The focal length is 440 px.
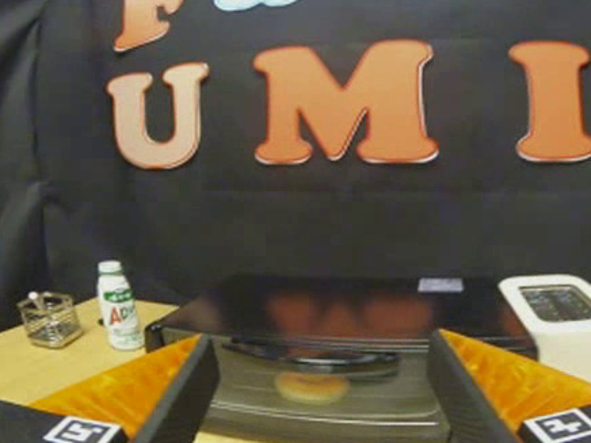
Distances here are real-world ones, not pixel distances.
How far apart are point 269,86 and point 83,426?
94.3 cm

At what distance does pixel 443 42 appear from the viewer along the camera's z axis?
0.806 meters

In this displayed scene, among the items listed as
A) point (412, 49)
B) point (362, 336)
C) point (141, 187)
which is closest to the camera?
point (362, 336)

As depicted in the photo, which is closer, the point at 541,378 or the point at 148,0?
the point at 541,378

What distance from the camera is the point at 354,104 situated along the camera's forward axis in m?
0.889

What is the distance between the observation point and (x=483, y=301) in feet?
1.489

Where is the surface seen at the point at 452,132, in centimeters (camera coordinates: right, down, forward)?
(31.6, -20.4, 83.9)

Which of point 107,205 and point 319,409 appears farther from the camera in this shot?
point 107,205

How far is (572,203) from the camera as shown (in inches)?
31.05

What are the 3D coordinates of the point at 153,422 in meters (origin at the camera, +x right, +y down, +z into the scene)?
(-0.034, 0.056, 0.092)

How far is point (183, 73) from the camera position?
99.3cm

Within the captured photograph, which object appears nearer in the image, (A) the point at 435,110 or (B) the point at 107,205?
(A) the point at 435,110

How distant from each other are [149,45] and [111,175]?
15.84 inches

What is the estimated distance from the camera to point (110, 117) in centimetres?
106.9

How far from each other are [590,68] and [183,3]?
3.192 ft

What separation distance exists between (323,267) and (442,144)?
0.400 m

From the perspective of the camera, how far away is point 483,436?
0.091 m

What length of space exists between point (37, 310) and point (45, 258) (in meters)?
0.577

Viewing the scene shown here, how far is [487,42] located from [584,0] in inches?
10.94

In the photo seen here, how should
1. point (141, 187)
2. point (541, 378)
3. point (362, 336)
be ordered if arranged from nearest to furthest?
1. point (541, 378)
2. point (362, 336)
3. point (141, 187)

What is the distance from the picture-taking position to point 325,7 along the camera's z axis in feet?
2.834

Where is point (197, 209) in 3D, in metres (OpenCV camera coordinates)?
(-0.237, -0.031, 1.048)

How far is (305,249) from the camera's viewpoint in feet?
3.234
